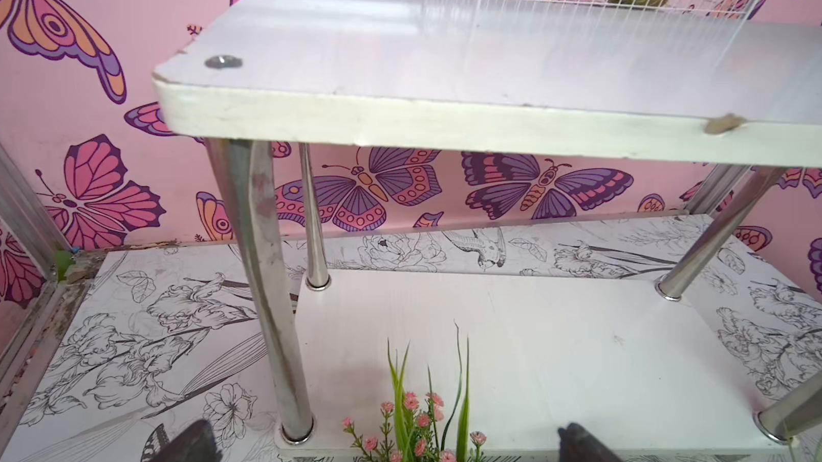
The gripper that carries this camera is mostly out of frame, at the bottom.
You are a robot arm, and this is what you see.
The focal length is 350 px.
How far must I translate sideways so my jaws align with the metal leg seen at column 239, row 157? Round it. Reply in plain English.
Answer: For the metal leg seen at column 239, row 157: 5 centimeters to the left.
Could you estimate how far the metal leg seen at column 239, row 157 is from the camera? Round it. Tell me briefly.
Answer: Roughly 13 centimeters.
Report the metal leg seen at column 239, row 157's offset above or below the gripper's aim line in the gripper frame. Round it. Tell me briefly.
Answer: Looks like 6 centimeters up.
